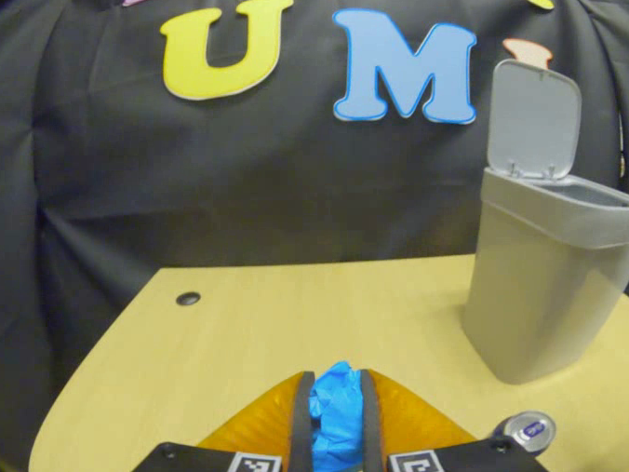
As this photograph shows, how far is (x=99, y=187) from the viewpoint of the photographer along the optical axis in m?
0.557

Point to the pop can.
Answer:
[525, 431]

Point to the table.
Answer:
(258, 330)

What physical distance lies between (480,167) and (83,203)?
920mm

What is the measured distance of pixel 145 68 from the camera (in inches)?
18.28

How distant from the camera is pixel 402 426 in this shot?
75mm

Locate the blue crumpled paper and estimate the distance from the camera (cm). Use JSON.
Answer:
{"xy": [335, 421], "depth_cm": 8.8}

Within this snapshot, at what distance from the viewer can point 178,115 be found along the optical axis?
0.513 metres

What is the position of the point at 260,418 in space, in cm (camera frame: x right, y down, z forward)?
(-2.0, 7.1, 8.4)

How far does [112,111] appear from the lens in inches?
19.45

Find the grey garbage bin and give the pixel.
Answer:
[546, 284]

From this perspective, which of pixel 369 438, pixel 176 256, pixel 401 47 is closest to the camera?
pixel 369 438

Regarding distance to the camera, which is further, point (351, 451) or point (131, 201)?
point (131, 201)

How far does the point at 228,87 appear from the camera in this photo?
0.493 meters

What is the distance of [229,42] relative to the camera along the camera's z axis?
45.6 cm

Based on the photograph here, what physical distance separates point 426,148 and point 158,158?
1.788 feet

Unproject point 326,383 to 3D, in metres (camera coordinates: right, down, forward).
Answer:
(0.004, 0.071, 0.112)

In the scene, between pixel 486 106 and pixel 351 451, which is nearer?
pixel 351 451

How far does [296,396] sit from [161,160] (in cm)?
59.6

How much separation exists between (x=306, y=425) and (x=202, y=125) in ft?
1.930

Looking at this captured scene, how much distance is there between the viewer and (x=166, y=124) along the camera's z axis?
0.518 metres
